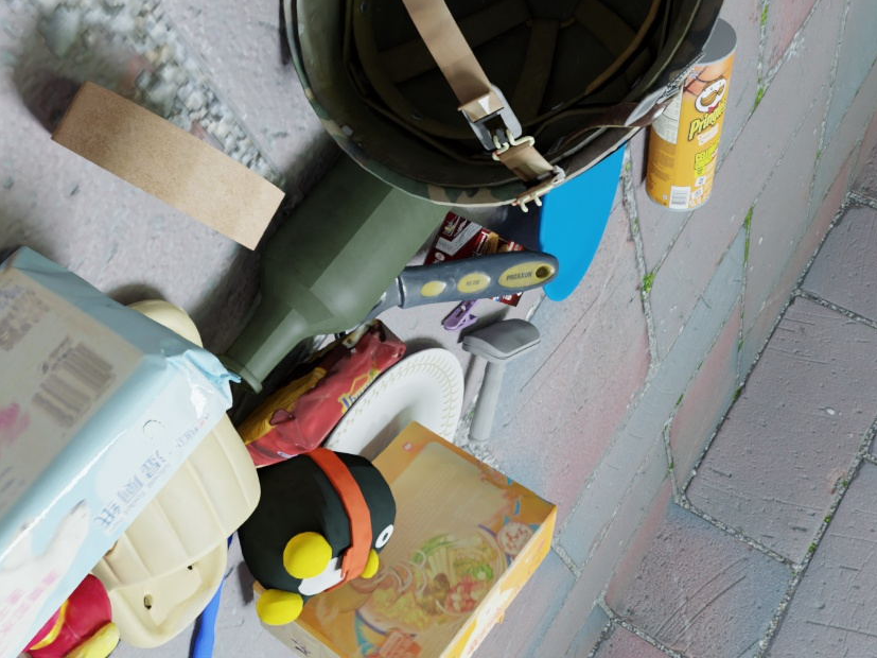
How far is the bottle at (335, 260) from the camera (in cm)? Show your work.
Edge pixels: (395, 188), (242, 382)
Actual size across the view: about 14.5 cm
Apparent size = sqrt((395 - 242)^2 + (382 - 188)^2) = 247 px
Focal length: about 970 px
Distance = focal length * actual size / apparent size = 970 * 14.5 / 247 = 56.9 cm
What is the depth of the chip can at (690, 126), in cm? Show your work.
Edge pixels: (718, 19), (685, 210)
Actual size across the view: about 20.5 cm
Apparent size = sqrt((718 - 685)^2 + (210 - 19)^2) = 194 px
Distance = focal length * actual size / apparent size = 970 * 20.5 / 194 = 102.5 cm
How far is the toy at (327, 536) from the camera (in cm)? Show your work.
Edge pixels: (294, 456), (294, 620)
Actual size across the view: about 11.1 cm
Apparent size = 620 - 456 = 164 px
Distance = focal length * actual size / apparent size = 970 * 11.1 / 164 = 65.7 cm
